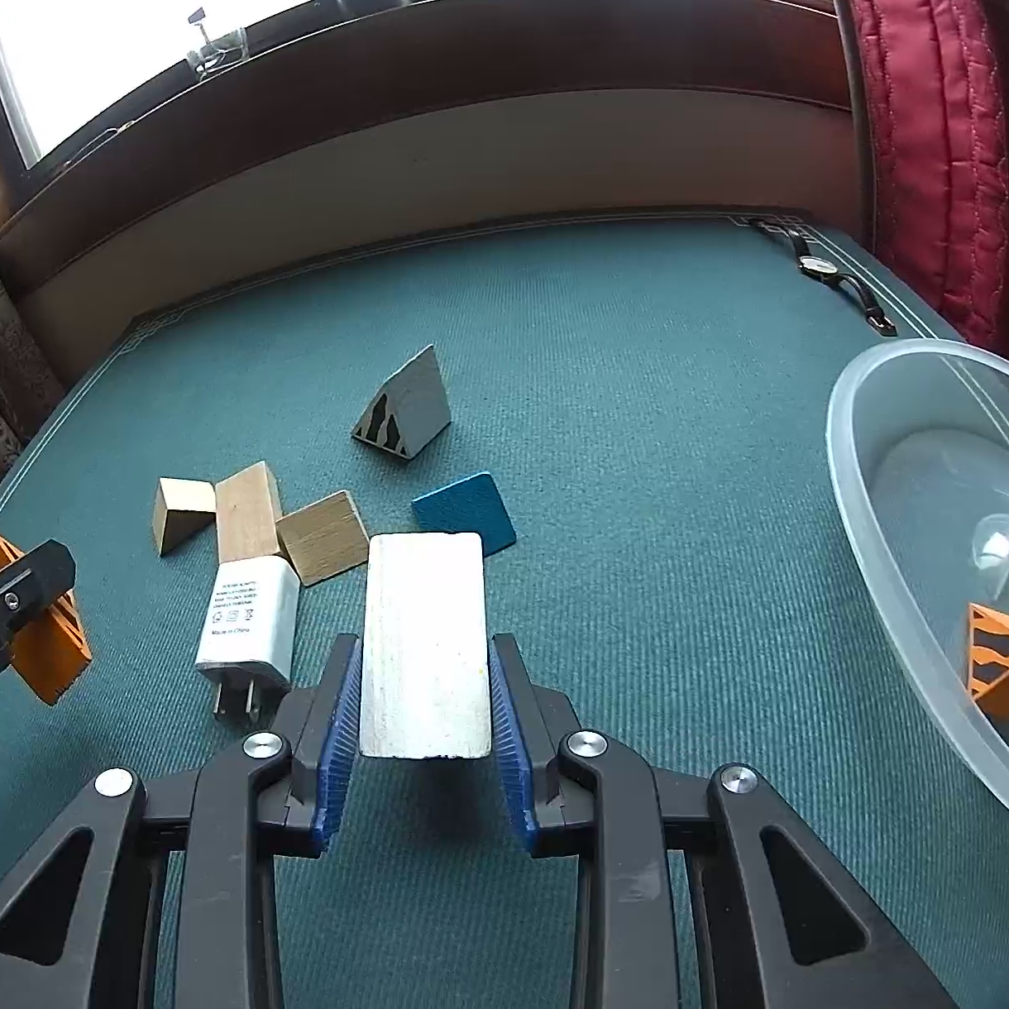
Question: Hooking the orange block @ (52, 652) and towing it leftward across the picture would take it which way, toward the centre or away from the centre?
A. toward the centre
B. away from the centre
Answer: B

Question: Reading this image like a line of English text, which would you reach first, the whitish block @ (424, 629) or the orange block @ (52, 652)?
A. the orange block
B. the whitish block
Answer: A

